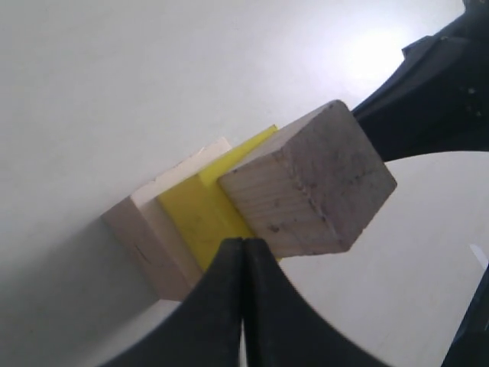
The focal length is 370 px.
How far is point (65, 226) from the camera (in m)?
0.267
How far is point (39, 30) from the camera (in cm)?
29.1
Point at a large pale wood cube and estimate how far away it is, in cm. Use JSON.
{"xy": [308, 190], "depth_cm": 14.1}
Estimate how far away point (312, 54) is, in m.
0.442
